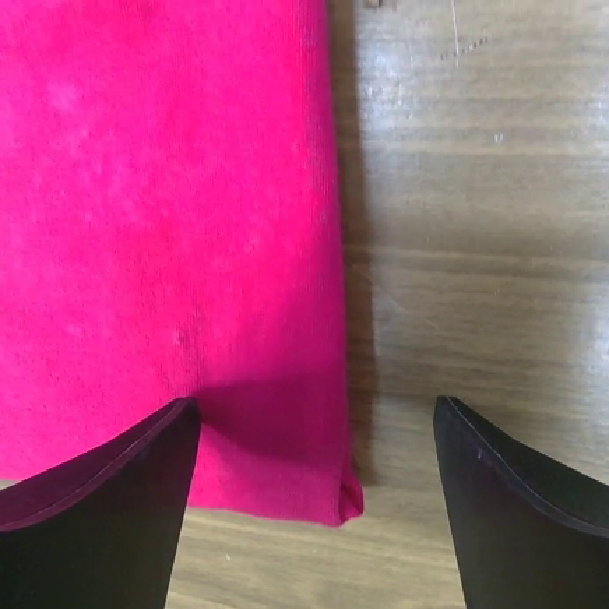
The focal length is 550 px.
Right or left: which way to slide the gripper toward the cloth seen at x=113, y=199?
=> left
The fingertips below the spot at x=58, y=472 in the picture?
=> no
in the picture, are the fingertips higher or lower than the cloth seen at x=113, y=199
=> lower
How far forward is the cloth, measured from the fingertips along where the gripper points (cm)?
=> 3.7 centimetres
